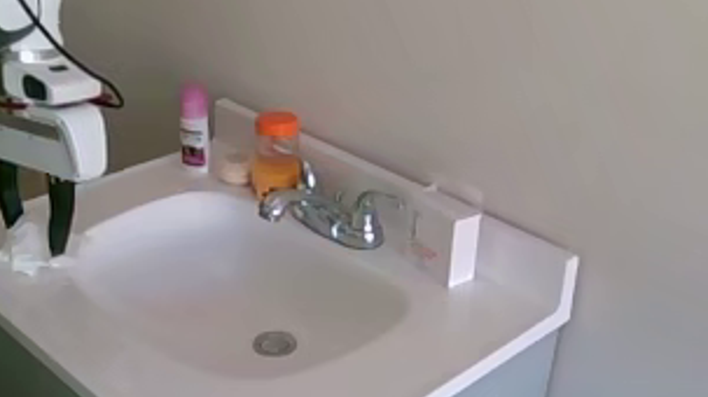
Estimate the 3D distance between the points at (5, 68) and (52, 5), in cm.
7.9
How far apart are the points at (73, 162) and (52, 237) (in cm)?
11.2
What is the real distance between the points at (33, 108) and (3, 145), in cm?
8.8
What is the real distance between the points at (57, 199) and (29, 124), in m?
0.081
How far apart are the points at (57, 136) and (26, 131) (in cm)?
4.5
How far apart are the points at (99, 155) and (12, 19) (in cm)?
15.7
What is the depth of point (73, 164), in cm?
92.7
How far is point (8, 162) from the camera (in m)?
1.016
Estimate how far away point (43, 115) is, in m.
0.922
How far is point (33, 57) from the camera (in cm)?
91.5
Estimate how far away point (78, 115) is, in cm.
92.0
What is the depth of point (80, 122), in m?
0.921
